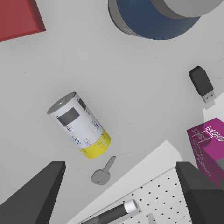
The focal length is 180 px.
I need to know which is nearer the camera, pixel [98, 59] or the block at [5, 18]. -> block at [5, 18]
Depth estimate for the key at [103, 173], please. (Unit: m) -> 0.227
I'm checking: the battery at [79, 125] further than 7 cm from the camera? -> yep
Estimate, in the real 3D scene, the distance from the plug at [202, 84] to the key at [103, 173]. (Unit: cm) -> 15.5
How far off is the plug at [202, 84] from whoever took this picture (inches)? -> 7.1
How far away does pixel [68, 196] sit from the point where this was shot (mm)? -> 242
